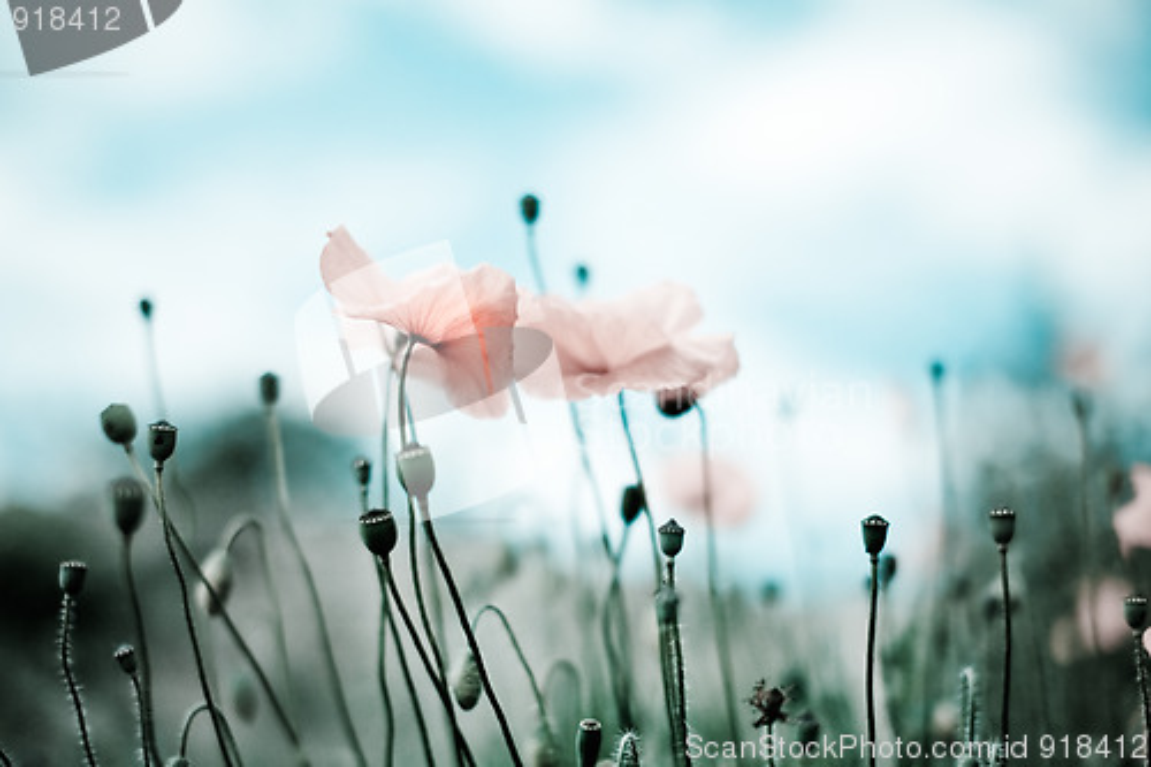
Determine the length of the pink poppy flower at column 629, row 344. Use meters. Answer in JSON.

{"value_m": 0.072}

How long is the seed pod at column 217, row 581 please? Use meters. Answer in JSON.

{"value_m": 0.021}

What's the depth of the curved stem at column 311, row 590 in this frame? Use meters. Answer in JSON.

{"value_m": 0.525}

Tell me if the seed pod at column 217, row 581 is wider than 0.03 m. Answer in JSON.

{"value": false}

